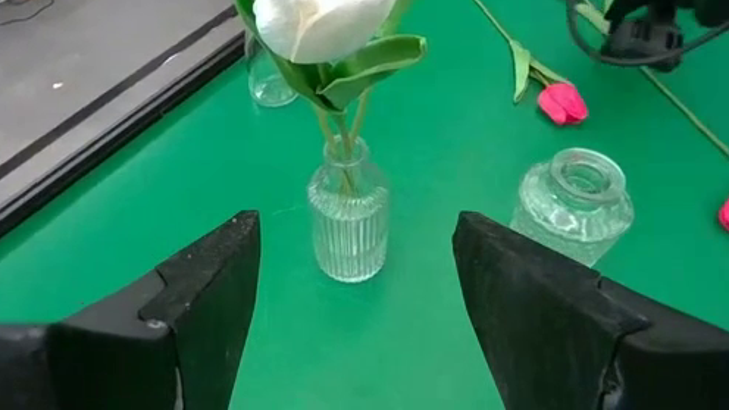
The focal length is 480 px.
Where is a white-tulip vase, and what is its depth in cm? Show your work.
Location: (349, 227)
Edge pixels: (312, 210), (388, 210)
Span in pixels = 388 - 312 = 76 px
True span ~ 5.4 cm
Depth = focal length * true span / span in pixels = 480 * 5.4 / 76 = 34.1 cm
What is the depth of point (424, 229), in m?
0.41
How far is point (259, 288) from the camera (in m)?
0.39
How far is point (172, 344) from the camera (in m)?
0.06
